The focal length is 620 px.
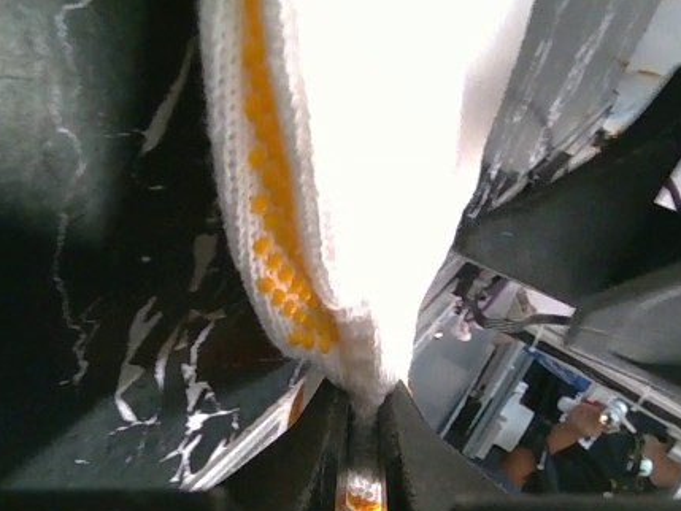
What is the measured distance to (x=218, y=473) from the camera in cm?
20.1

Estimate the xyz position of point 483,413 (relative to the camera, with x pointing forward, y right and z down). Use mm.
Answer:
(1246, 294, 325)

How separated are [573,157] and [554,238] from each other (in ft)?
1.416

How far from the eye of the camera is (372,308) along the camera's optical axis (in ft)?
0.380

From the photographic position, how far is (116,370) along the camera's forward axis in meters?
0.123

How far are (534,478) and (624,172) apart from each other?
4.505 ft

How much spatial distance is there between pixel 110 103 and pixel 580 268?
0.607 feet

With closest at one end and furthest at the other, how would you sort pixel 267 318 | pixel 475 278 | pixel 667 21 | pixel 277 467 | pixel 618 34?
pixel 277 467 → pixel 267 318 → pixel 475 278 → pixel 618 34 → pixel 667 21

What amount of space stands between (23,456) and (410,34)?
4.07 inches

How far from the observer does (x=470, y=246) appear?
0.682 feet

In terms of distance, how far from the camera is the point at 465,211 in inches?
12.55

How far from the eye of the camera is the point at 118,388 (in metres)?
0.126

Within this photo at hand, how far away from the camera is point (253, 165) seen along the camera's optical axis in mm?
100

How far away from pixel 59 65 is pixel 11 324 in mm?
39

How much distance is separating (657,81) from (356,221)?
2.185 ft

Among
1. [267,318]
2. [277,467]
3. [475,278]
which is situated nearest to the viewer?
[277,467]

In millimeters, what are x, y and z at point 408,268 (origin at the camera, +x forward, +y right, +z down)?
(131, 14, 3)

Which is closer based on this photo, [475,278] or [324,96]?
[324,96]

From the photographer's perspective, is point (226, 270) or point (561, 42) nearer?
point (226, 270)

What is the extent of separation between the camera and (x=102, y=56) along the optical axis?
0.277ft

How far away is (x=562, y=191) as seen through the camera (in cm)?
21.3

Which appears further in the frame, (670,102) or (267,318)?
(670,102)

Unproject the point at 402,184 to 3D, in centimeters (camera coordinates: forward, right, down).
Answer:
(12.5, 1.2, -1.4)
